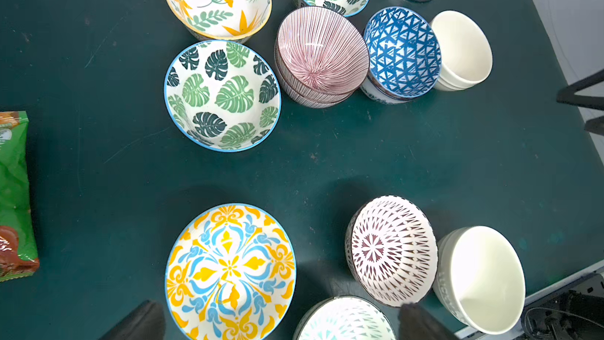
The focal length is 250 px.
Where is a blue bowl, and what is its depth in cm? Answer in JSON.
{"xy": [401, 41], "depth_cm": 35.7}
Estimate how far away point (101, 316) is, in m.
0.240
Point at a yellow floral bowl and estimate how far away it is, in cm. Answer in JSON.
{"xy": [231, 271], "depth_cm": 26.8}
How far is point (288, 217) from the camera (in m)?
0.308
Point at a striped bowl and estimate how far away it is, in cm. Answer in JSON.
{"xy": [323, 51], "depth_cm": 32.9}
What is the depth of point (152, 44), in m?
0.307
